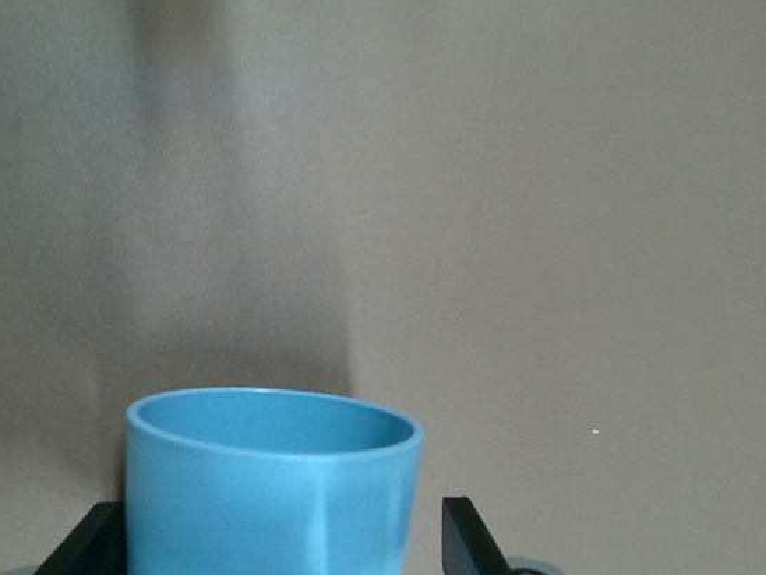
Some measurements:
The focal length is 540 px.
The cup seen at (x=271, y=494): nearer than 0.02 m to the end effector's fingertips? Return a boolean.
false
